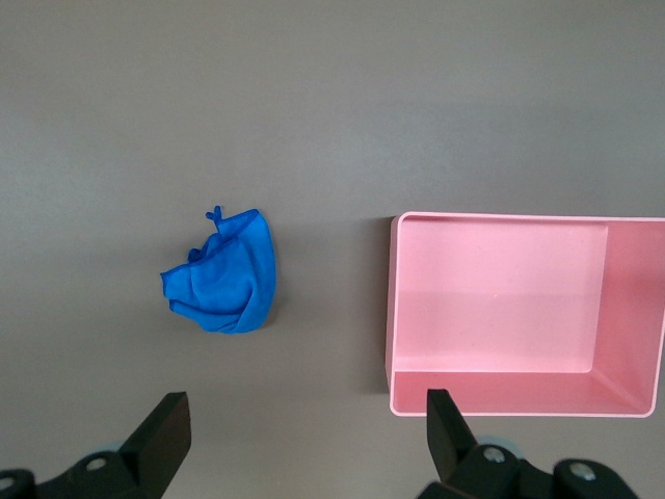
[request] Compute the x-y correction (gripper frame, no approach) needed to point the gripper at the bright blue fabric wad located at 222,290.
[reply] It's 5.1 inches left and 1.2 inches down.
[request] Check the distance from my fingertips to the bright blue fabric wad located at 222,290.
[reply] My estimate: 14.7 inches.
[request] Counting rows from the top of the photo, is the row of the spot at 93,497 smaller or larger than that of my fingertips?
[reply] The row number is larger for the spot at 93,497.
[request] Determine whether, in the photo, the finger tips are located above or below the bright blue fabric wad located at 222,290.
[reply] The finger tips appear below the bright blue fabric wad located at 222,290 in the photo.
